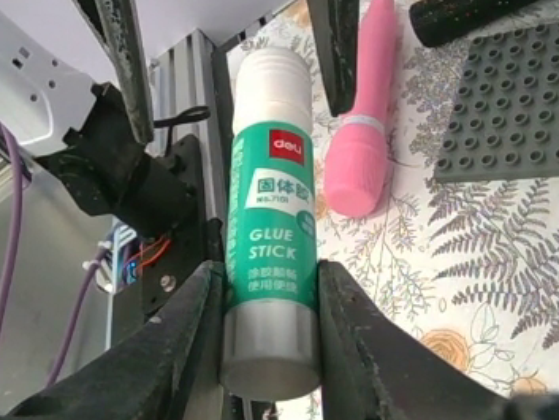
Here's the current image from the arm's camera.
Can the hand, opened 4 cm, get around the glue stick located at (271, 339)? yes
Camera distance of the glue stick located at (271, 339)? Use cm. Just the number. 12.4
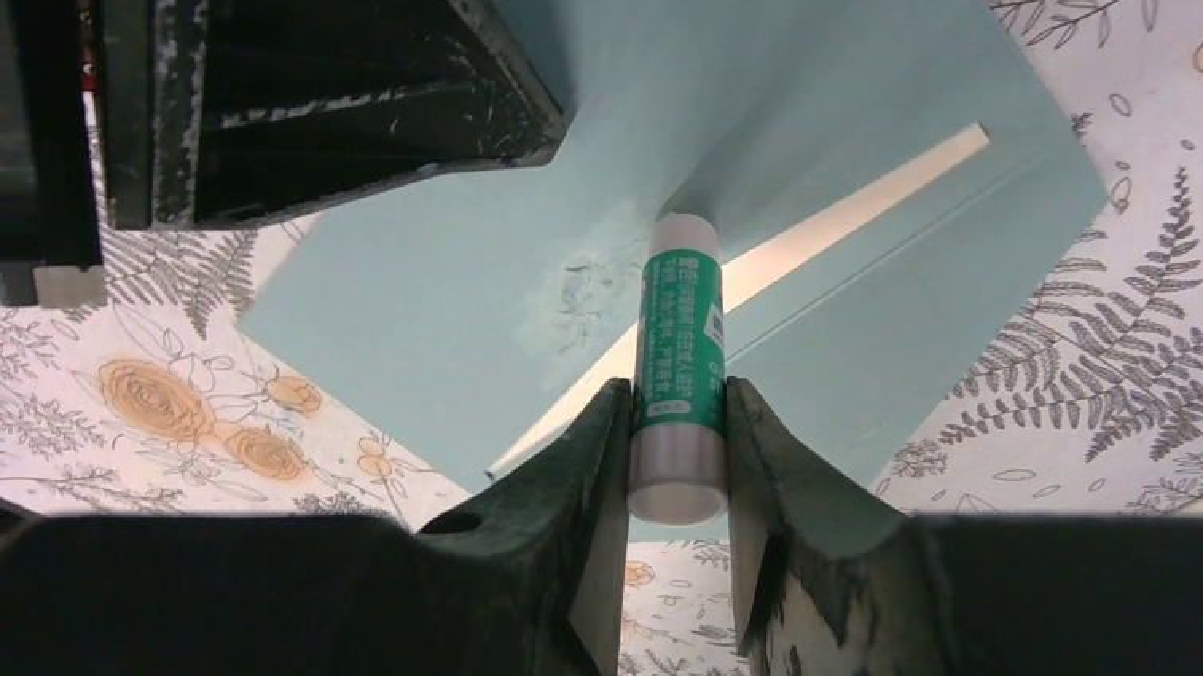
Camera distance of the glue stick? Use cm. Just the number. 12.6
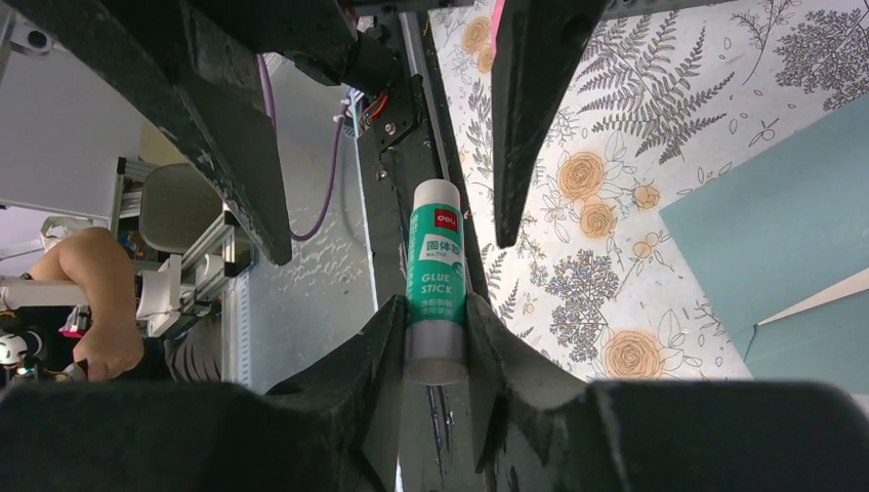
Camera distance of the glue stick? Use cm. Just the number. 12.3
